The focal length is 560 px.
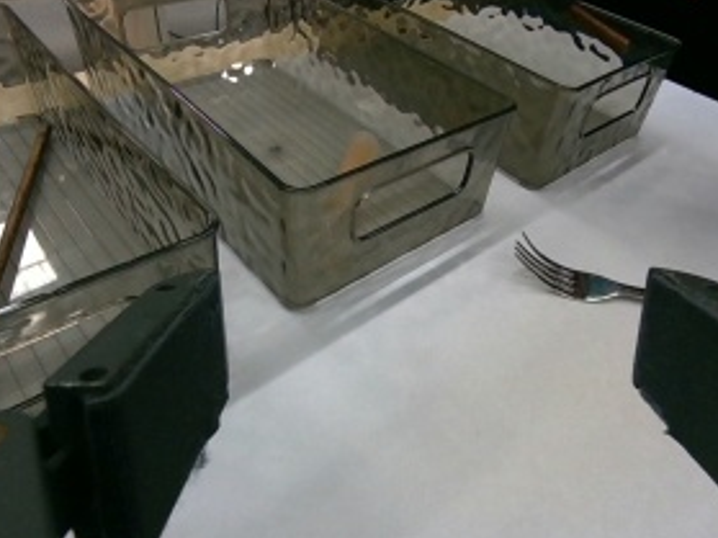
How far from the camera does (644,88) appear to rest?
0.398 metres

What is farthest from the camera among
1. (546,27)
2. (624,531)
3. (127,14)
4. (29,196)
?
(546,27)

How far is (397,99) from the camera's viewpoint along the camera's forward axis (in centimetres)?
37.8

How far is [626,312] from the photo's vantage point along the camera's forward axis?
0.986 ft

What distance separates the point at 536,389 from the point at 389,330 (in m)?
0.076

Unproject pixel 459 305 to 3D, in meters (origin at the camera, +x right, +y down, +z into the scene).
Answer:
(0.054, 0.019, 0.296)

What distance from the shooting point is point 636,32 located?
0.419m

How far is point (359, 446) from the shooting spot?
0.769 ft

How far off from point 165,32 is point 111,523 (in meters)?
0.426

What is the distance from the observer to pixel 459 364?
0.268m

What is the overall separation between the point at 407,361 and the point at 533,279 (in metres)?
0.098

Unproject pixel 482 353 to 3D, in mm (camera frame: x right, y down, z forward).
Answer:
(61, 42, 273)

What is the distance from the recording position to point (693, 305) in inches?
3.18

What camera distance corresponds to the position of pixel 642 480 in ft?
0.754

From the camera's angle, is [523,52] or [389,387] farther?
[523,52]

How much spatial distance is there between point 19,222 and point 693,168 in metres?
0.457

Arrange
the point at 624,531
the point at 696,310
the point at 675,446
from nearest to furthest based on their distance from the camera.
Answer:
the point at 696,310 → the point at 624,531 → the point at 675,446

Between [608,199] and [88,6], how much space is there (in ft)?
1.235

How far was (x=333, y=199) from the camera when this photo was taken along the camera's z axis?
24.5 cm

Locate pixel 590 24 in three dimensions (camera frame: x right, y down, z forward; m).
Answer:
(0.184, -0.194, 0.430)

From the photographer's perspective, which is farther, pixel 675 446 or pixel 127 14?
pixel 127 14

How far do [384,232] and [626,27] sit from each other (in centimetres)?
29.3

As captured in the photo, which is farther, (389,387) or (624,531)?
(389,387)
